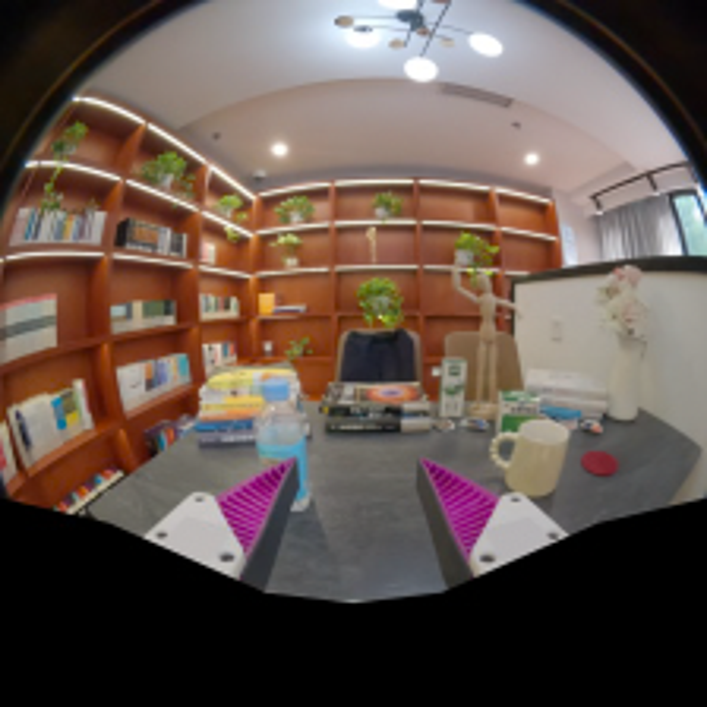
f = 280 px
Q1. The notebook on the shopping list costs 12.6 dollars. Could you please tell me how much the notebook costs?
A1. The notebook costs 12.6 dollars.

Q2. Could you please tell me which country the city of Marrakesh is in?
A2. Marrakesh is in Morocco.

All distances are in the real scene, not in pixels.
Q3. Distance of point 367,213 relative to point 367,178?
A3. I get 36.6 cm.

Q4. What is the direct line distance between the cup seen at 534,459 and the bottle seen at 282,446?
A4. It comes to 31.2 cm.

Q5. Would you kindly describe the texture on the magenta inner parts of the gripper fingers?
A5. They have a row of ridges or ribs.

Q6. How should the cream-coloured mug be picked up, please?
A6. Grip it gently by its handle or around its body, keeping it upright in case there is liquid inside.

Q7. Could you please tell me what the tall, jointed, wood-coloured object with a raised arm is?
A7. A wooden mannequin figure

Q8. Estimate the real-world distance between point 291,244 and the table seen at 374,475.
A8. Around 253.3 cm, point to point.

